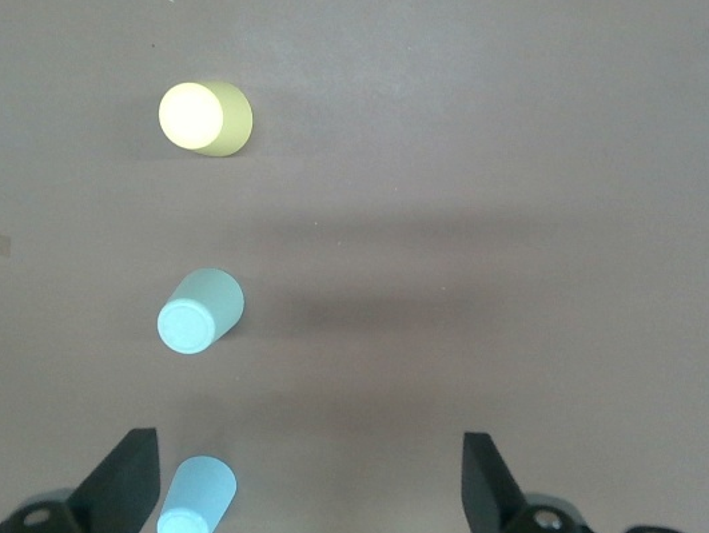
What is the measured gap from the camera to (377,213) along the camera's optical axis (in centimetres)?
54.5

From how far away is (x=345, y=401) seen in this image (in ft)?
1.961

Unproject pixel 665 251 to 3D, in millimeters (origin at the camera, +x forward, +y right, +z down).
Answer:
(548, 331, -16)

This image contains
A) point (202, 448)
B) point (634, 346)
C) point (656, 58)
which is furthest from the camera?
point (202, 448)

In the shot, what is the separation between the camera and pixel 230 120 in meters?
0.466

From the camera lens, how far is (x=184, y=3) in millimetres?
499

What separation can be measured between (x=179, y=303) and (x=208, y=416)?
0.183 metres

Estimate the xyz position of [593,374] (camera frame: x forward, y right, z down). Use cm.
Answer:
(58.3, 26.9, 12.2)

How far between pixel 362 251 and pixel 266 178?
12.8 centimetres

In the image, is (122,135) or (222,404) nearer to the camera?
(122,135)

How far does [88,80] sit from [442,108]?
1.188 ft

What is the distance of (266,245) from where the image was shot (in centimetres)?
55.6

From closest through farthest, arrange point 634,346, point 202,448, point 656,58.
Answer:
point 656,58 → point 634,346 → point 202,448

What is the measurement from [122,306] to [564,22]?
0.550 metres

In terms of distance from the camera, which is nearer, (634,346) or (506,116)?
(506,116)

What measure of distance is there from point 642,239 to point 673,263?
0.044m

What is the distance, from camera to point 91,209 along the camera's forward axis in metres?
0.551

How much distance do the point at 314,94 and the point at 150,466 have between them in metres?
0.437

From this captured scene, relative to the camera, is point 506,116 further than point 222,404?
No

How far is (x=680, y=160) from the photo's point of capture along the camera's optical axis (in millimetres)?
525

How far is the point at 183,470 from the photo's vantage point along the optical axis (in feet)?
1.959

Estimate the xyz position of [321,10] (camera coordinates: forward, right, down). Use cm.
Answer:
(49.8, -3.3, -25.1)

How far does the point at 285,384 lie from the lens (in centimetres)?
59.5
